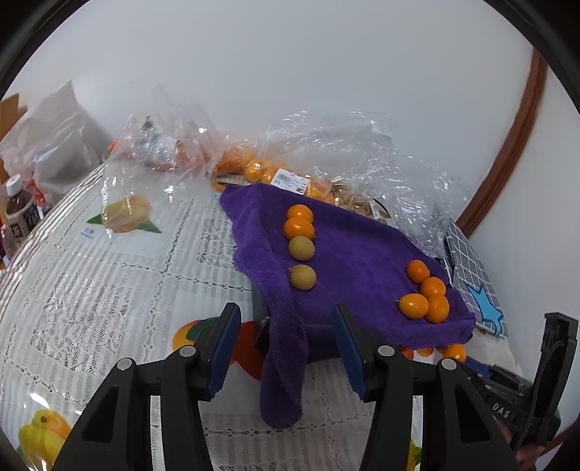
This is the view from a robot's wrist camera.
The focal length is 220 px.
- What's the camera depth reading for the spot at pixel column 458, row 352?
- 7.1 inches
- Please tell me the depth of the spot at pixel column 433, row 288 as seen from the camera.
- 10.5 inches
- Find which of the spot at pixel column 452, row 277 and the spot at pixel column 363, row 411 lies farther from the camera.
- The spot at pixel column 452, row 277
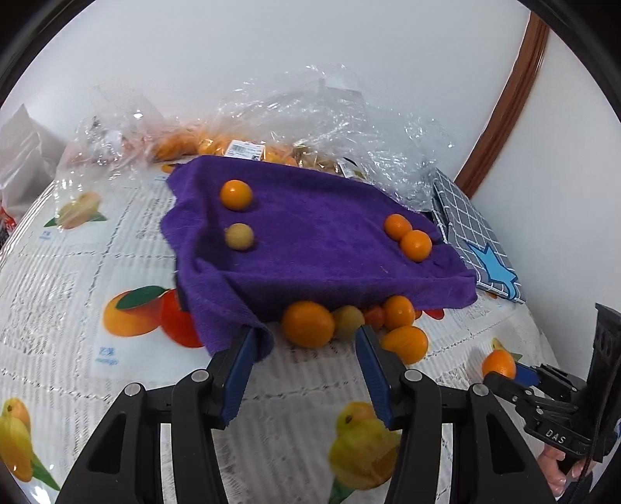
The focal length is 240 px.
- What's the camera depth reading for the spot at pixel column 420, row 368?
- 7.1 inches
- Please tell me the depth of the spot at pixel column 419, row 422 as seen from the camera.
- 2.1 inches
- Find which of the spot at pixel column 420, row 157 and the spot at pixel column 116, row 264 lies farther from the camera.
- The spot at pixel column 420, row 157
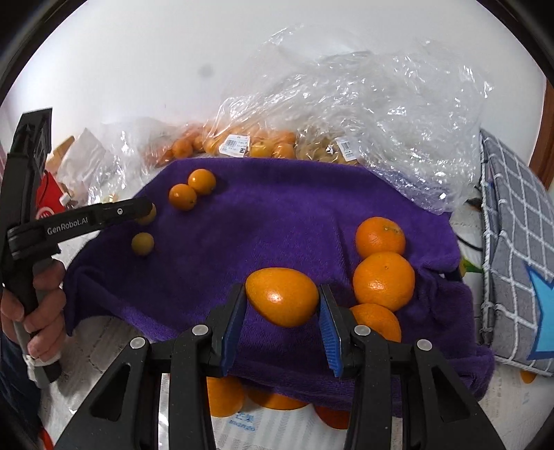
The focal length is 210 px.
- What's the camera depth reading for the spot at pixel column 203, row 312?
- 5.7 inches
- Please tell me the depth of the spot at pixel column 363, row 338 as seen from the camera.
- 2.8 inches
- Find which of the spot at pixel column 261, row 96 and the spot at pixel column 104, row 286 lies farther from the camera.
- The spot at pixel column 261, row 96
